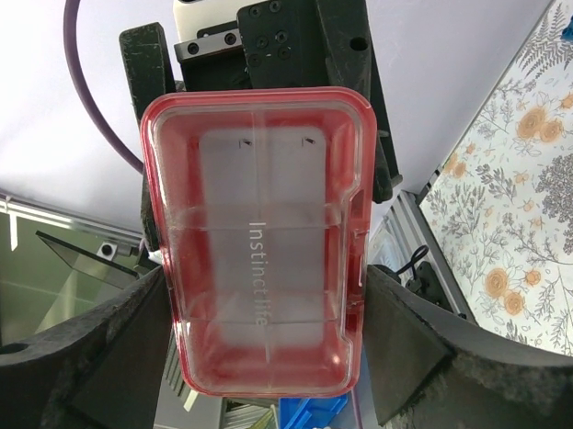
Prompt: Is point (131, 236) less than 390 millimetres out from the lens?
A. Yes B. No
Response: B. No

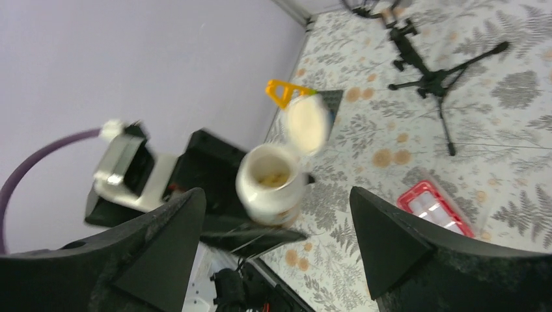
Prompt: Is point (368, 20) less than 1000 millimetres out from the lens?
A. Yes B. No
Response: A. Yes

